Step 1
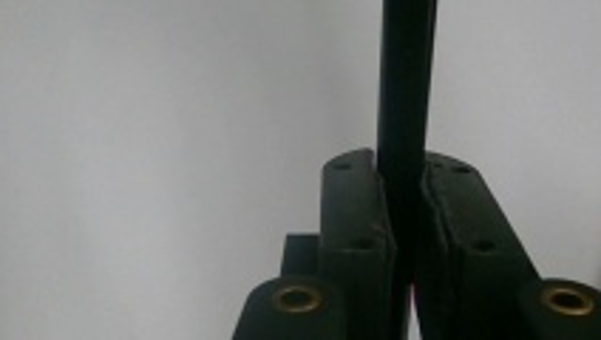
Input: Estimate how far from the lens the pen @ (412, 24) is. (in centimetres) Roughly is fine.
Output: About 9 cm.
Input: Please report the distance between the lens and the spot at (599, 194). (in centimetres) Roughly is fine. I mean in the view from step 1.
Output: About 27 cm.
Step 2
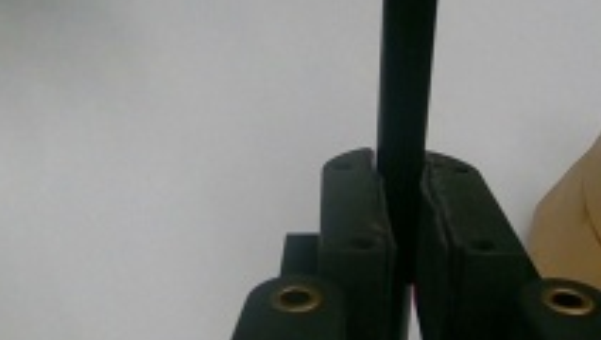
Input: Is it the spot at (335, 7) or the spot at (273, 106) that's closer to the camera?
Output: The spot at (273, 106).
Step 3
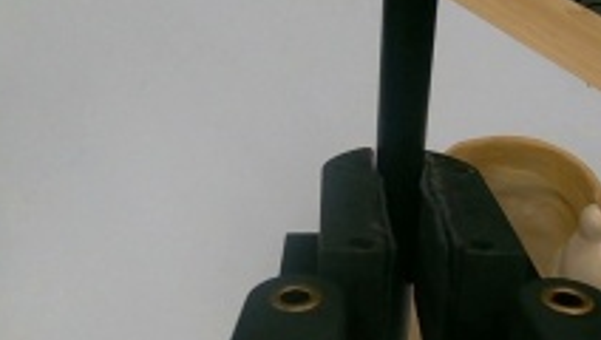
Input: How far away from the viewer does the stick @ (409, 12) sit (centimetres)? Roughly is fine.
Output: About 9 cm.
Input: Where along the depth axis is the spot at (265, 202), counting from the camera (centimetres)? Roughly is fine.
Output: About 31 cm.
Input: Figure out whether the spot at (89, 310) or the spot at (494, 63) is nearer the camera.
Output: The spot at (89, 310).
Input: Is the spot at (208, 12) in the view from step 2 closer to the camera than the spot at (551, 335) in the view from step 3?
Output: No.
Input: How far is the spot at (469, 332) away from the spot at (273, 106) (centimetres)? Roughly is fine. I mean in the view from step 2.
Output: About 23 cm.
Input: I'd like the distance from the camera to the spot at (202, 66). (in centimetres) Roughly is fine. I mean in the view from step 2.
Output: About 31 cm.
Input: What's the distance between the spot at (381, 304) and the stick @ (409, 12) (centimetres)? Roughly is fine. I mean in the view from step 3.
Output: About 4 cm.
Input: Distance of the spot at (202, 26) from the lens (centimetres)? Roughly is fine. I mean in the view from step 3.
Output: About 41 cm.
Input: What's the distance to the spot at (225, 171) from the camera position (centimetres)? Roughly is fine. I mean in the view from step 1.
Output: About 23 cm.
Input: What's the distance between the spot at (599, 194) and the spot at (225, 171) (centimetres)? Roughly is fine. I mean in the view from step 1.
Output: About 17 cm.
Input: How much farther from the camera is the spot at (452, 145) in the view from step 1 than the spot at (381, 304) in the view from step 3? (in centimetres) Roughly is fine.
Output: 18 cm.
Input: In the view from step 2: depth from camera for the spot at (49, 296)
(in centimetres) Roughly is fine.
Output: About 23 cm.
